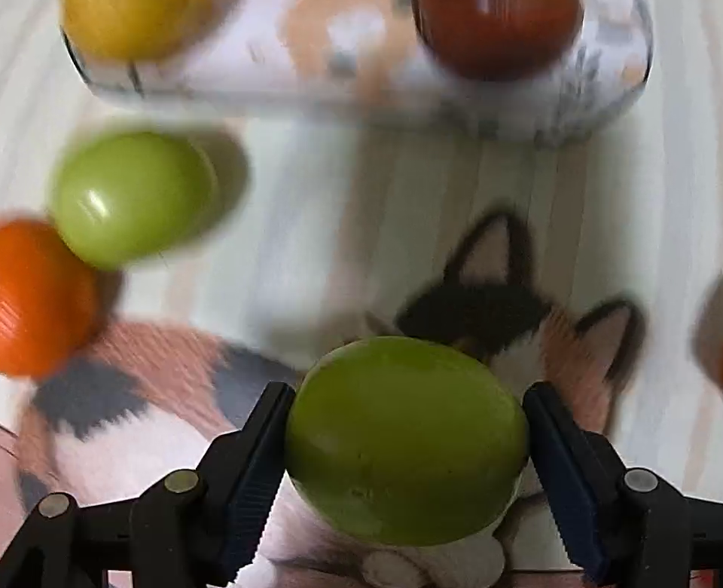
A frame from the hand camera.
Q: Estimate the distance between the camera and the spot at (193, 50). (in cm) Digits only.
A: 18.2
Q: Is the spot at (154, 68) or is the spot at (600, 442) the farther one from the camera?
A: spot at (154, 68)
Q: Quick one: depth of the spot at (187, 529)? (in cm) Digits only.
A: 6.9
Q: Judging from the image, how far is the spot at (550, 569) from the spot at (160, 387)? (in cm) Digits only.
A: 19.7
